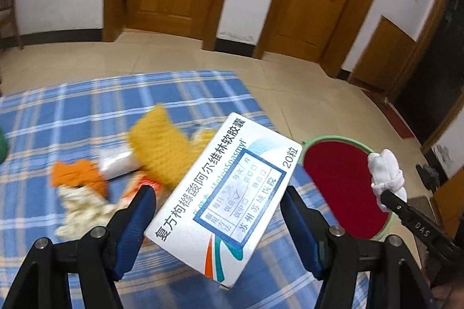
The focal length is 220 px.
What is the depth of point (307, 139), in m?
1.234
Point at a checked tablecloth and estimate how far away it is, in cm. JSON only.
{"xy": [47, 111], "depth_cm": 27.0}
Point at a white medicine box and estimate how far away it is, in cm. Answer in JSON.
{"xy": [222, 202], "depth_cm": 9.6}
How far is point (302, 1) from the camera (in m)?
1.668
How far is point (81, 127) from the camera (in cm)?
26.7
